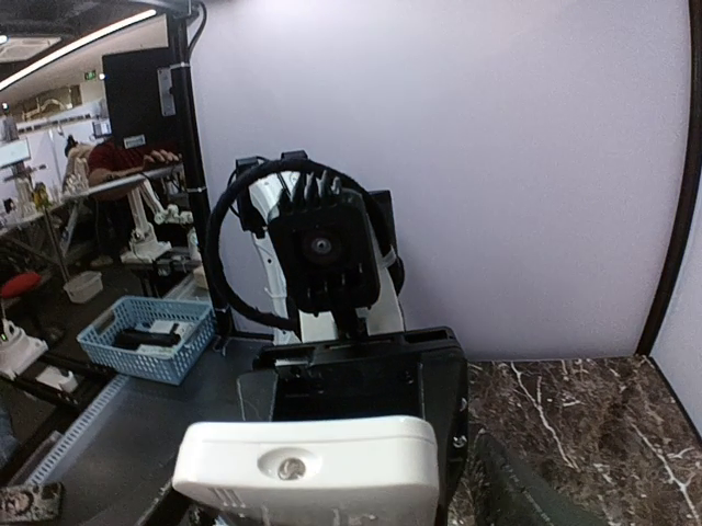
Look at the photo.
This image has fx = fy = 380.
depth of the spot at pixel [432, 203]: 0.666 m
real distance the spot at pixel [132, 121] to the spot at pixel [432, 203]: 0.686 m
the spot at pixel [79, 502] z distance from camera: 0.423 m
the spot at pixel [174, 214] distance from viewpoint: 1.218 m
